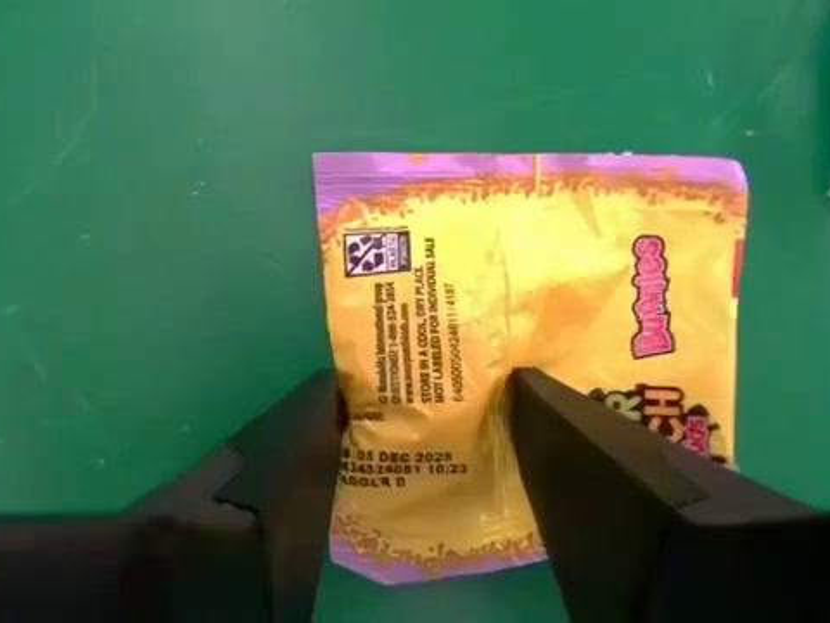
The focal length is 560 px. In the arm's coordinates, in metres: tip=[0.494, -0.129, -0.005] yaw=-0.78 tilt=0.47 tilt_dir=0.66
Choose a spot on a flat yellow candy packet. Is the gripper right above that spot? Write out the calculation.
Flat yellow candy packet: pixel (523, 329)
Spot straight below the gripper: (420, 402)
Gap right in the picture ≈ 0.018 m
Gap up in the picture ≈ 0.014 m
Picture right, in the arm's axes = (cos(yaw), sin(yaw)) = (cos(-0.78), sin(-0.78)) = (0.711, -0.703)
Picture up, in the arm's axes = (-sin(yaw), cos(yaw)) = (0.703, 0.711)
Move = gap right * picture right + gap up * picture up = 0.018 * (0.711, -0.703) + 0.014 * (0.703, 0.711) = (0.023, -0.003) m
Target = tip + move = (0.494, -0.129) + (0.023, -0.003) = (0.517, -0.132) m
Length of the move = sqrt(0.023^2 + (-0.003)^2) = 0.023 m
Lined up (within 0.02 m)? 0.023 >= 0.02, so no
